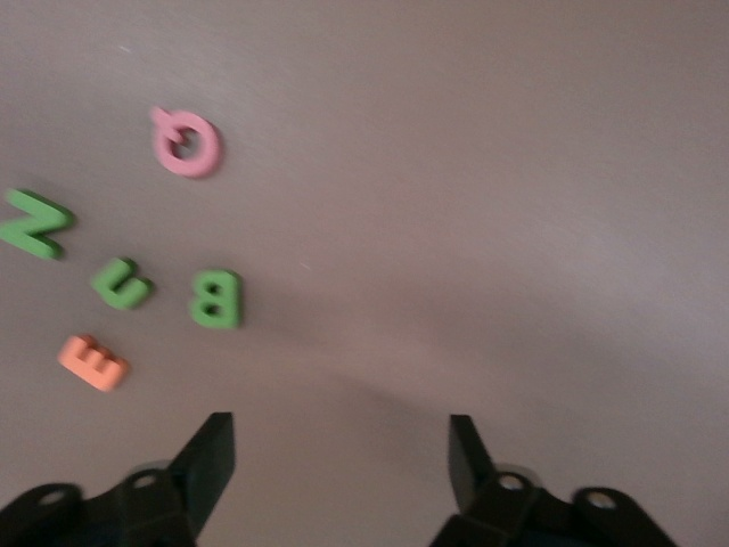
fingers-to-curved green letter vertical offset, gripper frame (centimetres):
5.1 up
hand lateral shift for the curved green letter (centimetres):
12.9 left
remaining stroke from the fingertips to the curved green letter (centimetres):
9.0
